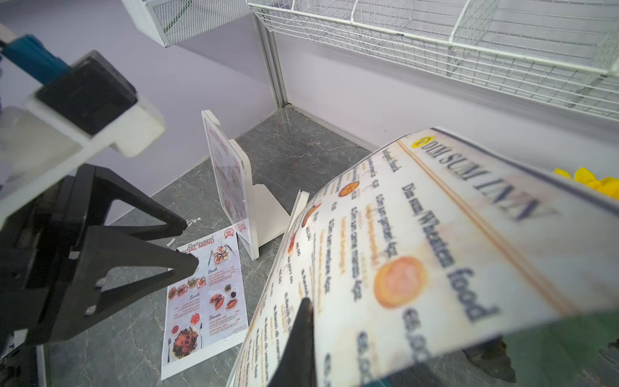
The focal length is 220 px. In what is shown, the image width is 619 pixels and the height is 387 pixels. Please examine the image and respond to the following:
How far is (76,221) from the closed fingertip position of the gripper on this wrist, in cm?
14.3

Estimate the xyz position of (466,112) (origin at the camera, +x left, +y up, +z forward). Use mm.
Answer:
(-271, 124, 378)

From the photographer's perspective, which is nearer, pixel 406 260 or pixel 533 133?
pixel 406 260

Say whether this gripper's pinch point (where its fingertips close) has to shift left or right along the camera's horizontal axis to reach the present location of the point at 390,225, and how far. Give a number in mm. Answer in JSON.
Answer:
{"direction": "right", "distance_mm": 27}

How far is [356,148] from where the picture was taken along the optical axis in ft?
1.879

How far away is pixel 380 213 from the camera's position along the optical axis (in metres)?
0.082

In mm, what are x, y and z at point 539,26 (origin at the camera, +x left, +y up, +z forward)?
(-283, 186, 267)

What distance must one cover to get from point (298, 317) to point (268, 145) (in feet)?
1.916

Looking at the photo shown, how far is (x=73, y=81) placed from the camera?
0.316 ft

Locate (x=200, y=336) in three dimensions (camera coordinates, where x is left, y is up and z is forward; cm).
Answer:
(18.0, -22.6, 35.3)

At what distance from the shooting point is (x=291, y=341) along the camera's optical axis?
0.067 meters

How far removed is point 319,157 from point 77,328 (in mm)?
498

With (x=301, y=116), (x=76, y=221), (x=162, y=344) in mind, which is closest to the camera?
(x=76, y=221)

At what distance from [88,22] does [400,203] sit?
60.3cm

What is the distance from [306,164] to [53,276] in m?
0.475

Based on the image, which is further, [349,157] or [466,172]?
[349,157]

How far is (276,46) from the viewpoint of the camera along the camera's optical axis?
0.641m

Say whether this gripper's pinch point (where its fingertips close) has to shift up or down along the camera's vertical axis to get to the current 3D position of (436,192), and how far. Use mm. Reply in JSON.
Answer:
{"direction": "up", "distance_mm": 49}

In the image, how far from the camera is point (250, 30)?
591 millimetres

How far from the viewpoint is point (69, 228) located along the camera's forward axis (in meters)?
0.122

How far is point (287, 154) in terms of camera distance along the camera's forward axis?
0.592 meters

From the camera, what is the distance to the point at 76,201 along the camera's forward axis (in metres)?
0.131

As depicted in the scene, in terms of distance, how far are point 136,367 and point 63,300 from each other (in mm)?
344

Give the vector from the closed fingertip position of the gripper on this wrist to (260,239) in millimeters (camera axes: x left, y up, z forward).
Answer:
(104, -47, 348)

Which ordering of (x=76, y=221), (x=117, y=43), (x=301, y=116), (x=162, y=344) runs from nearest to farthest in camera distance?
(x=76, y=221) < (x=162, y=344) < (x=117, y=43) < (x=301, y=116)

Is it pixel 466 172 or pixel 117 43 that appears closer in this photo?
pixel 466 172

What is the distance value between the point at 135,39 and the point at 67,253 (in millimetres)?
505
